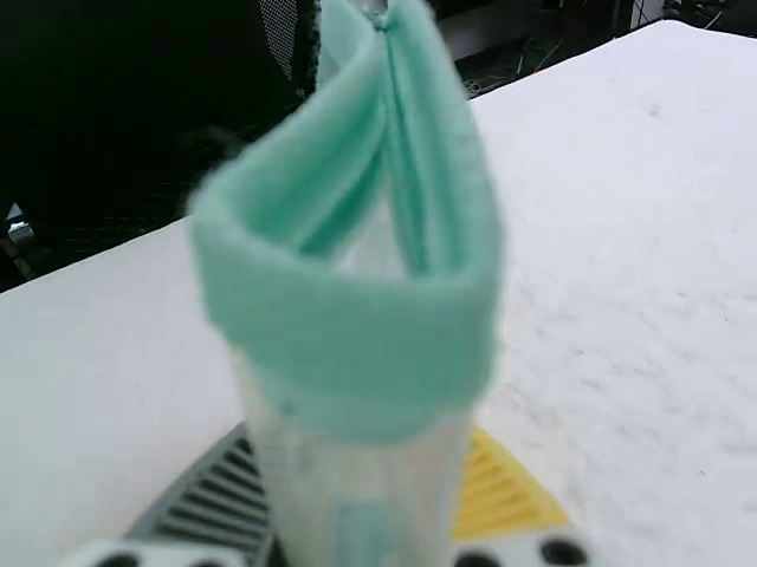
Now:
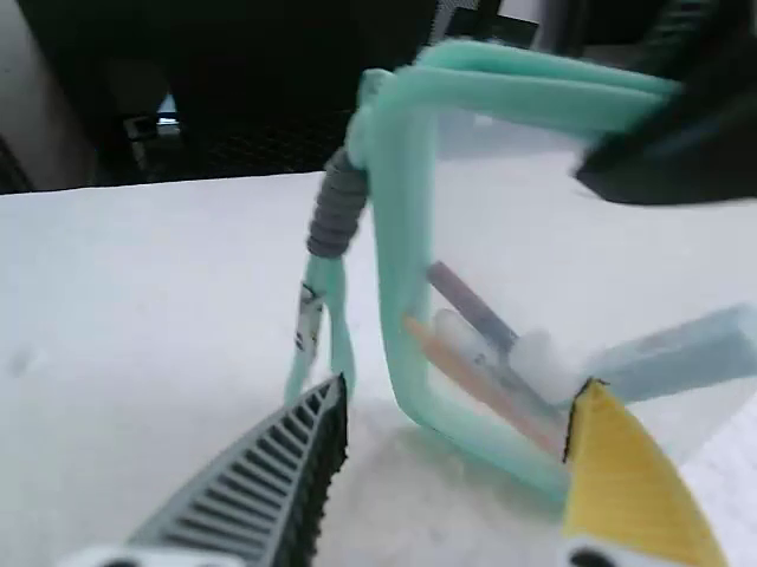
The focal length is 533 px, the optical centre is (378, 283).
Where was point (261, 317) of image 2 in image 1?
[135, 403]
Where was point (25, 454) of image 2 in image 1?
out of view
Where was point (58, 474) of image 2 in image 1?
out of view
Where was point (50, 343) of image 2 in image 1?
out of view
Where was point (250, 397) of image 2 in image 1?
[138, 500]
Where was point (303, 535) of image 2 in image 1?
on the gripper
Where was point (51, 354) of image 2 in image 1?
out of view
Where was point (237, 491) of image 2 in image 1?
on the gripper
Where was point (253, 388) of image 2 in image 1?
[140, 487]
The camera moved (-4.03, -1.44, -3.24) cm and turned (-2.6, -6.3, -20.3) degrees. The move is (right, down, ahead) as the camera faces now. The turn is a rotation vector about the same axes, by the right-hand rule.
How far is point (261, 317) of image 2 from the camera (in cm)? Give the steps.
Same point in image 1: (135, 403)
Lens distortion: small
With the camera's turn undone = (135, 403) rotated by (2.6, 6.3, 20.3) degrees = (182, 297)
Disparity in x = 182 - 261 = -79 px
Pixels from centre = 182 - 378 = -196 px
Depth = (focal length * move right - pixels from centre * move ahead) / disparity = (533 * (-4.03) - (-196) * (-3.24)) / (-79) = (-2147.99 - 635.04) / (-79) = -2783.03 / (-79) = 35.2 cm
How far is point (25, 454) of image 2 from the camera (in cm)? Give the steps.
Same point in image 1: out of view, so can't triangulate
Depth by eye ~ 27.3 cm
